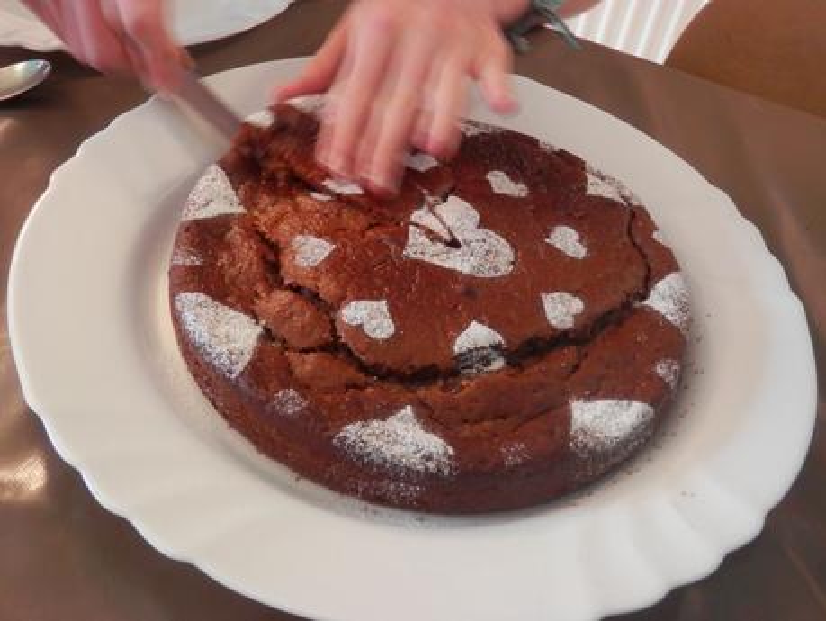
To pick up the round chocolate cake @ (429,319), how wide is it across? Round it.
~22cm

